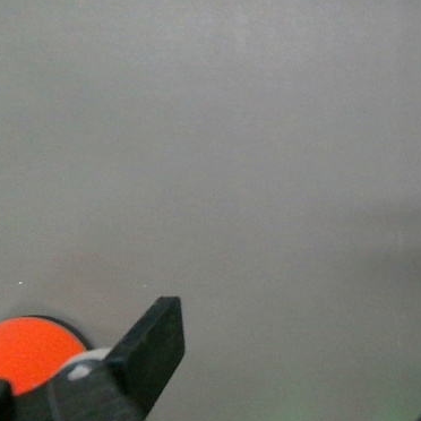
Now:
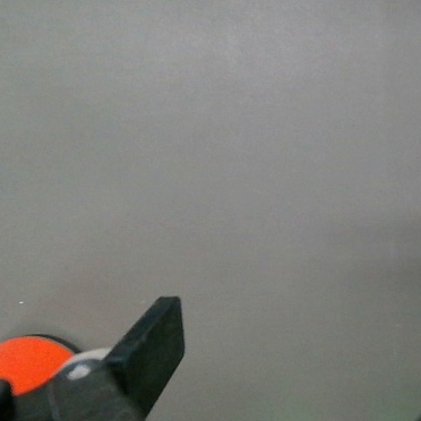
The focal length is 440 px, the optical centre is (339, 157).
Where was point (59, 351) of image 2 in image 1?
[58, 333]
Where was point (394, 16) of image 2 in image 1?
out of view
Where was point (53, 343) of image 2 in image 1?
[52, 324]
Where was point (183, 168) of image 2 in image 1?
[188, 150]
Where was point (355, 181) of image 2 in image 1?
[365, 169]
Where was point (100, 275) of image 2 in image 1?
[100, 257]
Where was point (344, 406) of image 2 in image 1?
[346, 395]
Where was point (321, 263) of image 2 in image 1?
[327, 251]
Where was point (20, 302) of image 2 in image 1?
[19, 282]
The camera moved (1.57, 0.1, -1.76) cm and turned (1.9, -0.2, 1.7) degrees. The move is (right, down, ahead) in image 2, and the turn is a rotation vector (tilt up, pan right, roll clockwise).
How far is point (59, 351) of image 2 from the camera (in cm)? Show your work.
In image 1: (58, 333)
Lens distortion: small
Without the rotation = (58, 333) rotated by (-1.9, 0.2, -1.7) degrees = (62, 358)
Shift in y = 358 − 351 = 7 px, too small to triangulate
Depth ≈ 64.1 cm
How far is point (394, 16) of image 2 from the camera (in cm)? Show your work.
In image 1: out of view, so can't triangulate
Depth ≈ 60.1 cm
